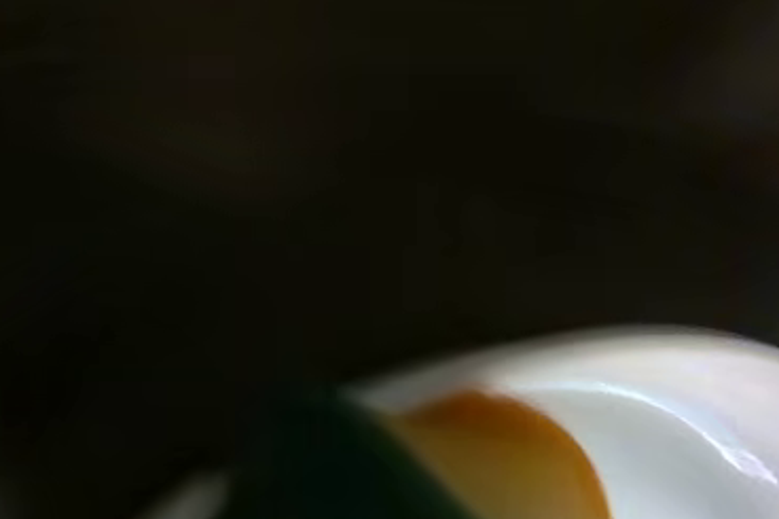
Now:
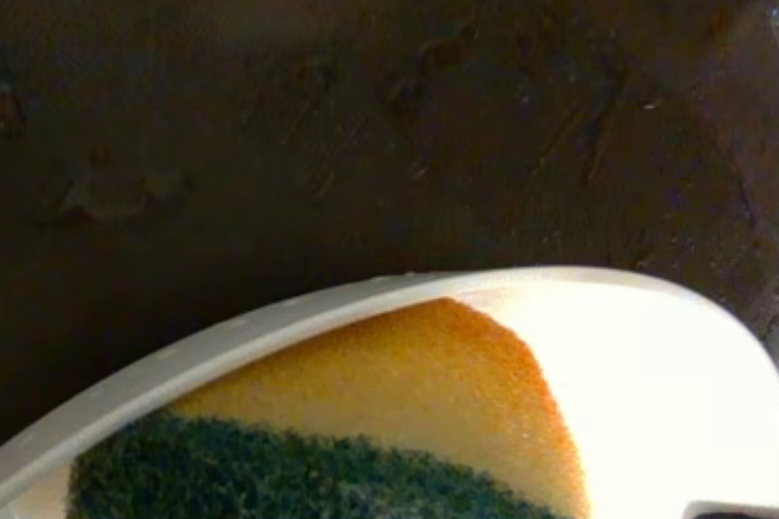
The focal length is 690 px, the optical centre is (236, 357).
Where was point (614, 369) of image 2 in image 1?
[648, 407]
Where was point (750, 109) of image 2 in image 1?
[747, 125]
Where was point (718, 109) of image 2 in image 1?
[706, 134]
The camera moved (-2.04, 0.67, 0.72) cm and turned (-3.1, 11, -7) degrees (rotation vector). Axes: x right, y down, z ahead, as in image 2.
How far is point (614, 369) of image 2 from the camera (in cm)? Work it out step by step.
Match in image 1: (648, 407)
Lens distortion: small
Corrected for the turn = (648, 407) rotated by (3.1, -11, 7) degrees = (478, 405)
Shift in x = 478 - 614 = -136 px
Pixels from centre = 478 - 236 = 242 px
Depth = (focal length * move right - pixels from centre * move ahead) / shift = (690 * (-2.04) - 242 * 0.72) / (-136) = (-1407.6 - 174.24) / (-136) = -1581.84 / (-136) = 11.6 cm
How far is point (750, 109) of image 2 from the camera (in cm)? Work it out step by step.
Match in image 1: (747, 125)
Lens distortion: too large to triangulate
Depth by eye ~ 10.7 cm
